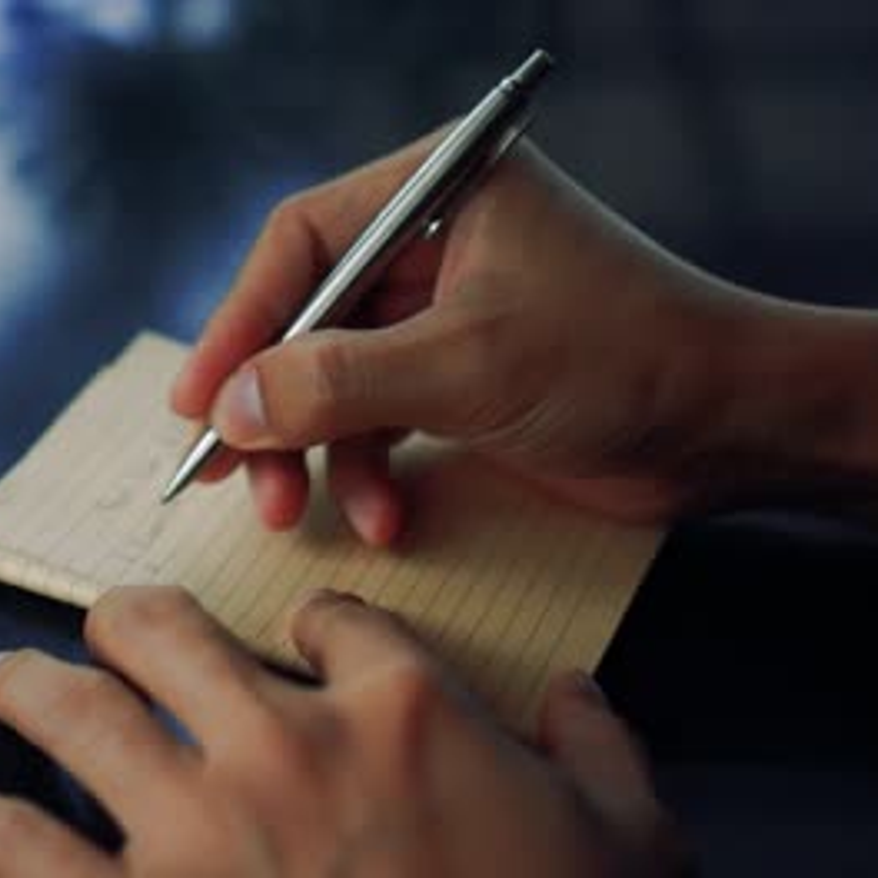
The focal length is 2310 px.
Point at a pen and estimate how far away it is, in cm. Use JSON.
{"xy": [407, 217], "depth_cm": 53.7}
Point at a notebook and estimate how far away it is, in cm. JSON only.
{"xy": [251, 573], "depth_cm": 51.5}
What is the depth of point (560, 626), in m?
0.501
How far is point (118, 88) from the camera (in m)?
0.662
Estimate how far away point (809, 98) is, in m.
0.675
